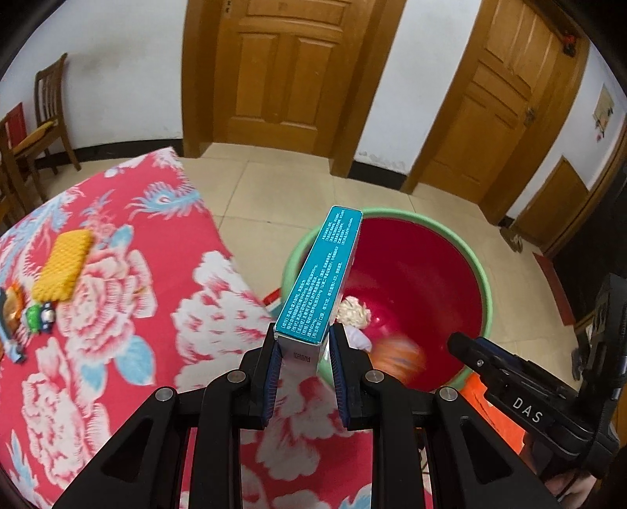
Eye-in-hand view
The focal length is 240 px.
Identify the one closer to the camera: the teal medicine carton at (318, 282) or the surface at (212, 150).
The teal medicine carton at (318, 282)

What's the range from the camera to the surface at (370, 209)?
About 0.304 meters

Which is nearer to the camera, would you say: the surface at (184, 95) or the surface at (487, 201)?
The surface at (184, 95)

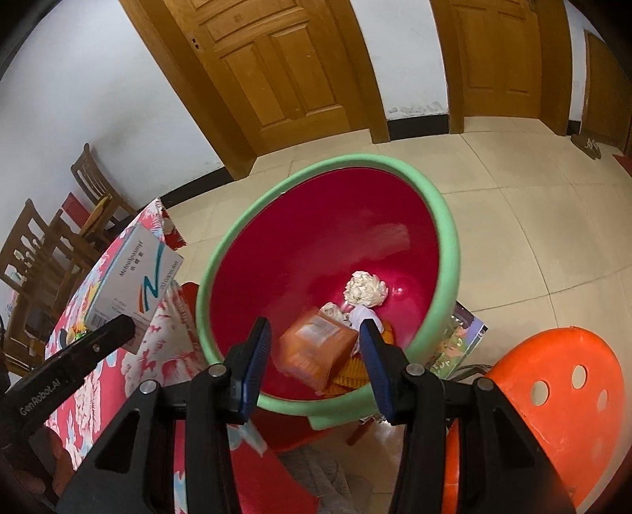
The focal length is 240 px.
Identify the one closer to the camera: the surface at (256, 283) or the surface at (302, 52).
The surface at (256, 283)

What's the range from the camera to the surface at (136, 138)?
About 1.135 meters

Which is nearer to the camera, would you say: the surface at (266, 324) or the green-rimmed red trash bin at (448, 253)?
The surface at (266, 324)

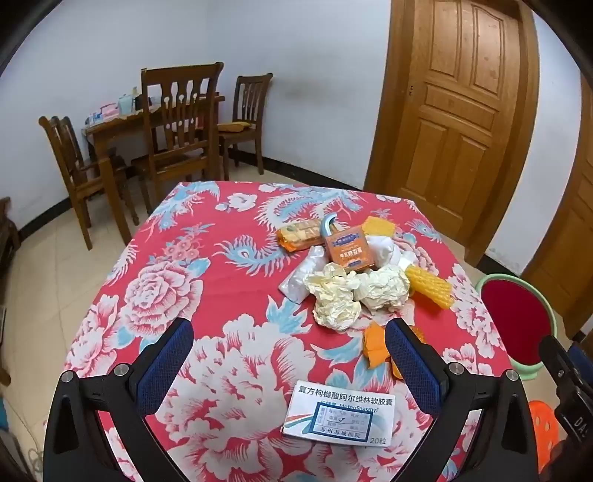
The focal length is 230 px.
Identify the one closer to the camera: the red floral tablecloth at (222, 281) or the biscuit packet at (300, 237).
The red floral tablecloth

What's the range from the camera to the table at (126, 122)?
About 0.757 meters

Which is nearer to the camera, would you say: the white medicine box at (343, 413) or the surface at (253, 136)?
The white medicine box at (343, 413)

